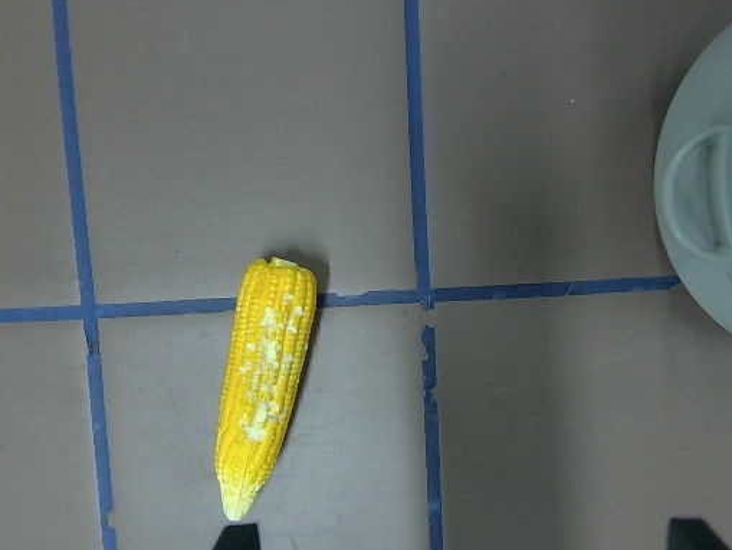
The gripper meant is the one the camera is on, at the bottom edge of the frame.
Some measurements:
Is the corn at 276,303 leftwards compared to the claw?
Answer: yes
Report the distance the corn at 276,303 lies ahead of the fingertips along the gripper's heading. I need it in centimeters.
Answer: 27.2 cm ahead.
